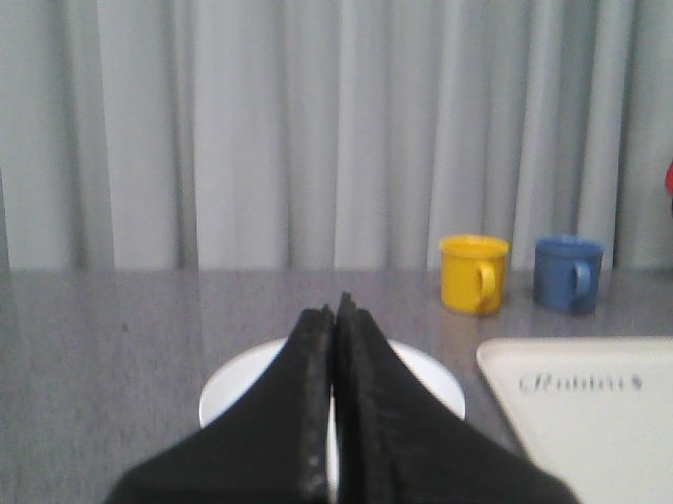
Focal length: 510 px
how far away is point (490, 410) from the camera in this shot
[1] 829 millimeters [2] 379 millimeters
2
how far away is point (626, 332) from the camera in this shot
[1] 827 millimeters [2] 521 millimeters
2
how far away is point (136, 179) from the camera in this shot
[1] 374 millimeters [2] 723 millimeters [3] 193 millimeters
2
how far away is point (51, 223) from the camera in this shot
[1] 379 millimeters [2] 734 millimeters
2
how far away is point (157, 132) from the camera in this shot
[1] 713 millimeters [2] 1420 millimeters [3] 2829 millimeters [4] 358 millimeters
1
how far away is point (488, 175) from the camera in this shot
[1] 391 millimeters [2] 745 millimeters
2
